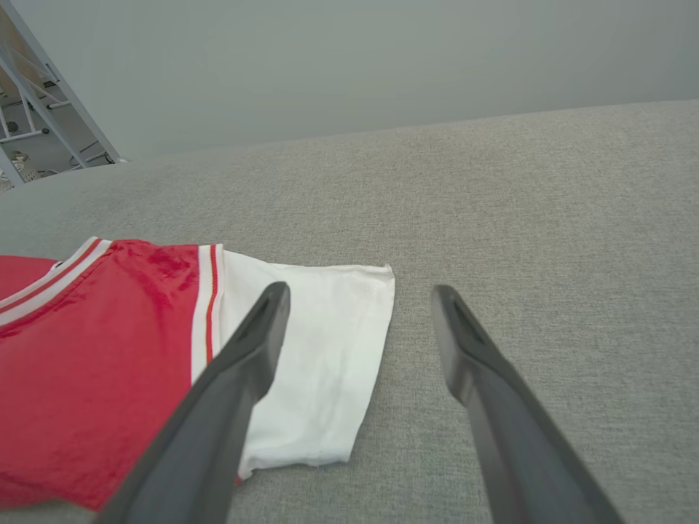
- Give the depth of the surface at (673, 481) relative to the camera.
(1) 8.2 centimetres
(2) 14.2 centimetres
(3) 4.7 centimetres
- (2)
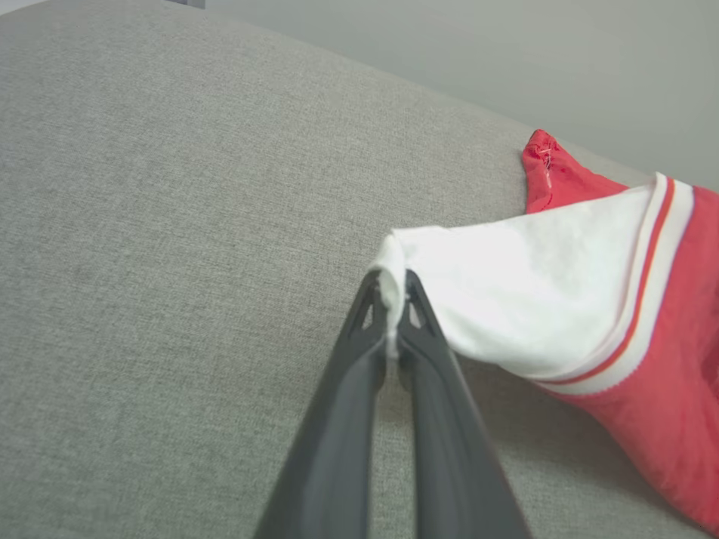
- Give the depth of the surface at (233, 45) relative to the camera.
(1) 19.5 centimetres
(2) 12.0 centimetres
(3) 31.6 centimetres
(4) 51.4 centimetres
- (3)
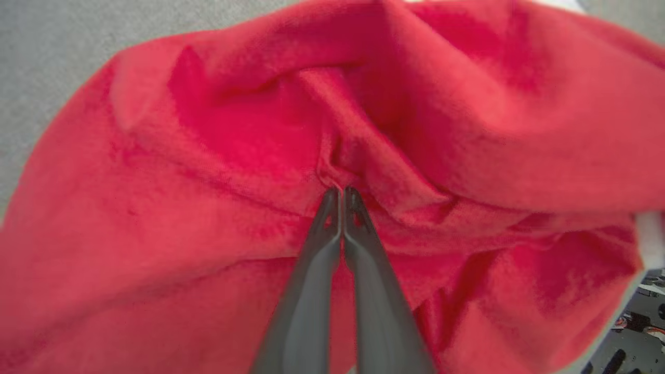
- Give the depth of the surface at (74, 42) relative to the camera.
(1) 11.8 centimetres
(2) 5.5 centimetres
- (1)
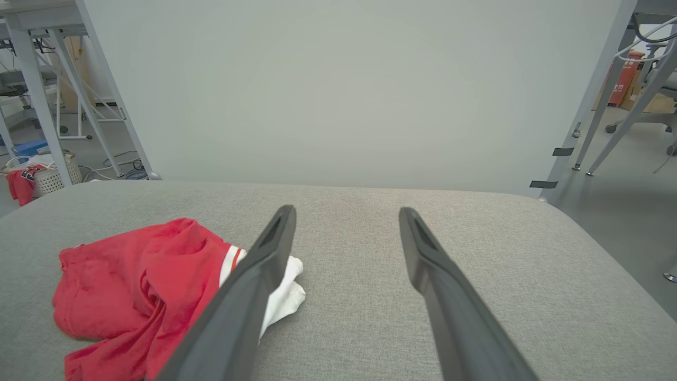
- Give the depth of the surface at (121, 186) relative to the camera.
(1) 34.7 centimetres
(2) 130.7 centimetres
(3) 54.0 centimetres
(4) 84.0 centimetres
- (3)
